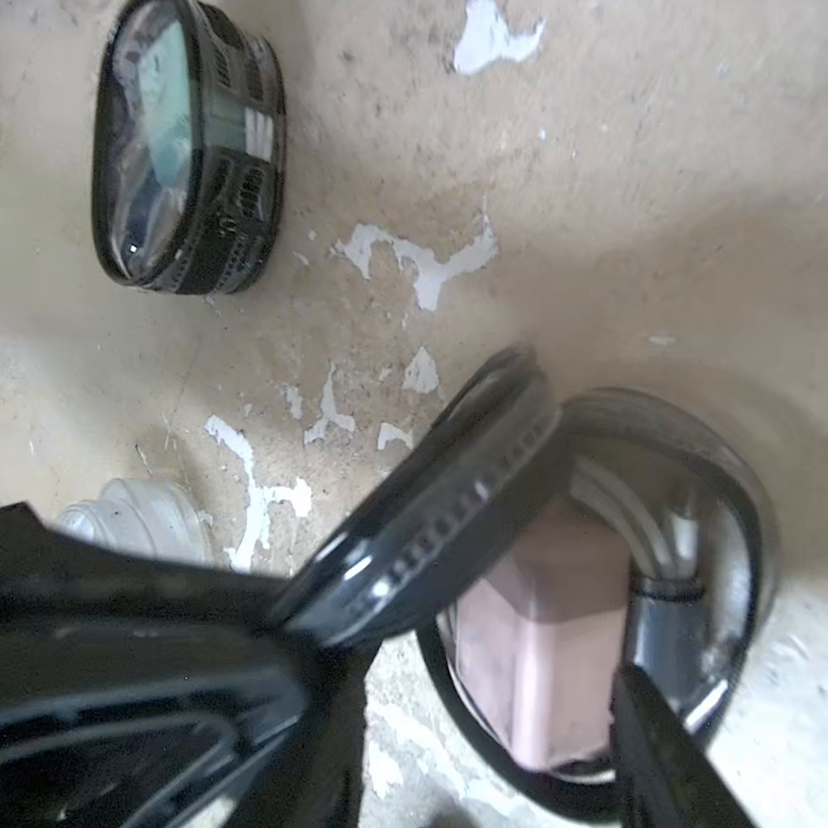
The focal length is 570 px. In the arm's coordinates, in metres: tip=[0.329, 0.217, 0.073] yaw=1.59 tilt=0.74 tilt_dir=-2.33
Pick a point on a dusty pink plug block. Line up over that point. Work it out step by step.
Dusty pink plug block: pixel (540, 642)
Spot straight below the gripper: (553, 645)
Error right in the picture ~ -0.003 m
Error up in the picture ~ 0.000 m
Picture right, in the arm's axes = (cos(yaw), sin(yaw)) = (cos(1.59), sin(1.59)) = (-0.019, 1.000)
Picture up, in the arm's axes = (-sin(yaw), cos(yaw)) = (-1.000, -0.019)
Move = error right * picture right + error up * picture up = -0.003 * (-0.019, 1.000) + 0.000 * (-1.000, -0.019) = (0.000, -0.003) m
Target = tip + move = (0.329, 0.217) + (0.000, -0.003) = (0.329, 0.214) m
Distance to move = sqrt(0.000**2 + (-0.003)**2) = 0.003 m
Lined up already (within 0.02 m)? 0.003 < 0.02, so yes
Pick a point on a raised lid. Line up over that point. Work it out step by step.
Raised lid: pixel (440, 521)
Spot straight below the gripper: (553, 645)
Error right in the picture ~ 0.004 m
Error up in the picture ~ 0.031 m
Picture right, in the arm's axes = (cos(yaw), sin(yaw)) = (cos(1.59), sin(1.59)) = (-0.019, 1.000)
Picture up, in the arm's axes = (-sin(yaw), cos(yaw)) = (-1.000, -0.019)
Move = error right * picture right + error up * picture up = 0.004 * (-0.019, 1.000) + 0.031 * (-1.000, -0.019) = (-0.031, 0.003) m
Target = tip + move = (0.329, 0.217) + (-0.031, 0.003) = (0.298, 0.220) m
Distance to move = sqrt((-0.031)**2 + 0.003**2) = 0.031 m
Lined up already (within 0.02 m)? 0.031 >= 0.02, so no
